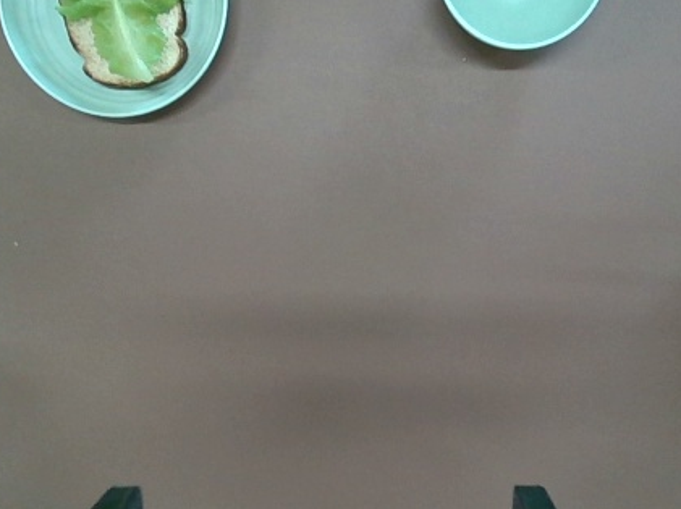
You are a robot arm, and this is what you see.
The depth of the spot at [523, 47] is 19.5 in.
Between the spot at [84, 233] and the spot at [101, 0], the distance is 8.1 in.
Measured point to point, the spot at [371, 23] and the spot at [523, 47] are 5.3 in apart.
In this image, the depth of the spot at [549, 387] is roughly 22.6 in.
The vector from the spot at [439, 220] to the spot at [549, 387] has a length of 7.4 in.
